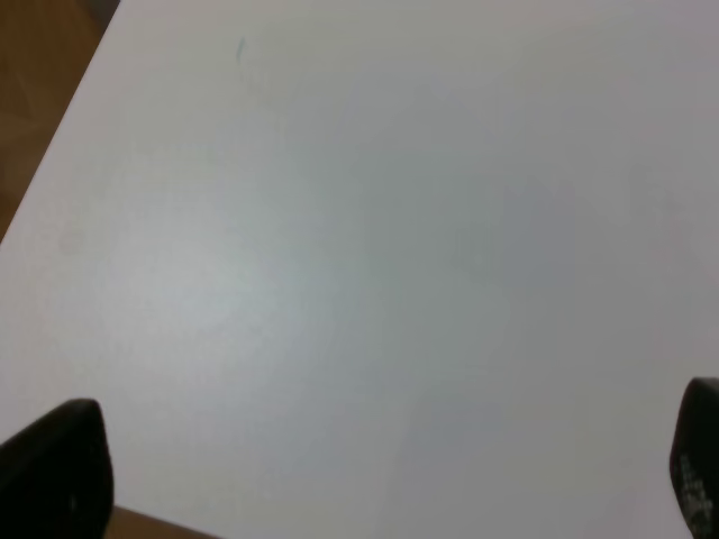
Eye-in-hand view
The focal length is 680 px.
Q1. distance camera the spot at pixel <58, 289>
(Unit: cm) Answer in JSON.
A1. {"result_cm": 33.9}

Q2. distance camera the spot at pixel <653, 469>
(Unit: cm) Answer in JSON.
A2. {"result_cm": 30.4}

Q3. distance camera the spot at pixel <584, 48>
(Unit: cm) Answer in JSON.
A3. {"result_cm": 37.7}

